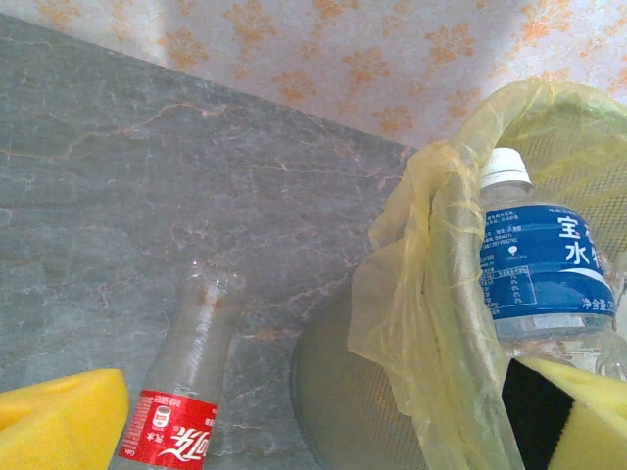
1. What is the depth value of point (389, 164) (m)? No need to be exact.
0.54
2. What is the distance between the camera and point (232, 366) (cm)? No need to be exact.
36
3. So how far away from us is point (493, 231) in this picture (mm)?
172
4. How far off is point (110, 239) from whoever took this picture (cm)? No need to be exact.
37
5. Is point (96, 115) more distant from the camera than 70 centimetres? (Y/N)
N.
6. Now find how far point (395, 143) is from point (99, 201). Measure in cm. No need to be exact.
40
